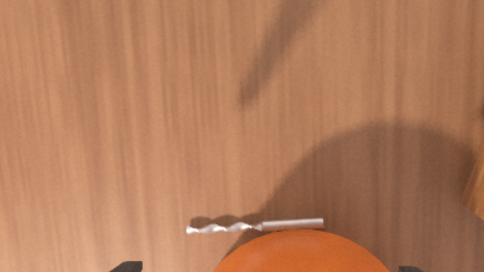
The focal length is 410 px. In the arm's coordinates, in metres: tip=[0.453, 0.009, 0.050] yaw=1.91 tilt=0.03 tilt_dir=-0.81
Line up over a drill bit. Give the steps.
Drill bit: at (261, 226)
Spot straight below the gripper: (274, 223)
Error right in the image ≈ -0.006 m
Error up in the image ≈ -0.002 m
Image right, in the arm's axes = (cos(yaw), sin(yaw)) = (cos(1.91), sin(1.91)) = (-0.333, 0.943)
Image up, in the arm's axes = (-sin(yaw), cos(yaw)) = (-0.943, -0.333)
Move = error right × image right + error up × image up = -0.006 × (-0.333, 0.943) + (-0.002) × (-0.943, -0.333) = (0.004, -0.005) m
Target = tip + move = (0.453, 0.009) + (0.004, -0.005) = (0.457, 0.004) m
Distance to move = √(0.004² + (-0.005)²) = 0.006 m
Lined up to begin with (within 0.02 m)? 0.006 < 0.02, so yes
